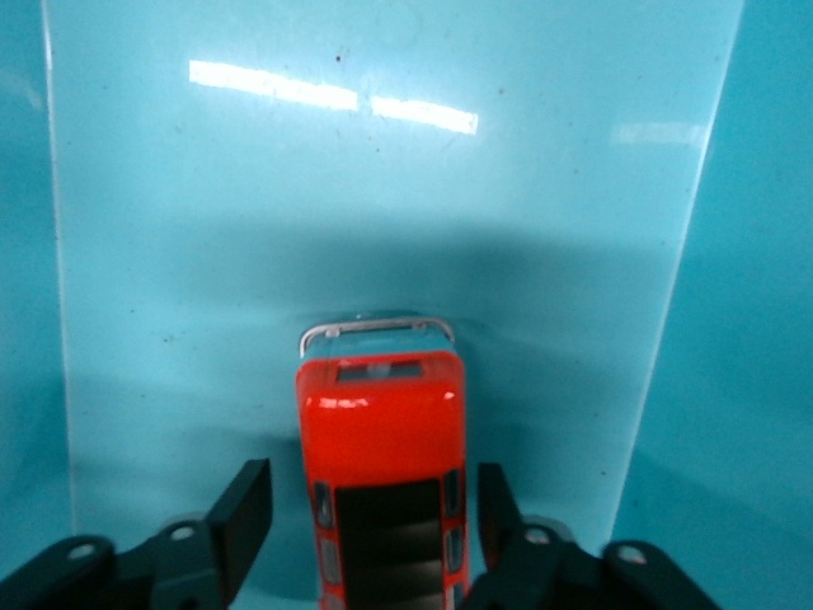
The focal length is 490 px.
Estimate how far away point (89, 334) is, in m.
0.177
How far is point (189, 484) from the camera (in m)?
0.192
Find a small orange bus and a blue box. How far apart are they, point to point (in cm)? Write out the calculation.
Small orange bus: pixel (381, 418), depth ~ 12.9 cm
Blue box: pixel (750, 318), depth ~ 14.3 cm
Difference in the image plane ~ 11.1 cm
Depth difference = 14.3 - 12.9 = 1.4 cm
Total distance = sqrt(difference in the image plane**2 + depth difference**2) = sqrt(11.1**2 + 1.4**2) = 11.2 cm
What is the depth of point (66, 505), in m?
0.190
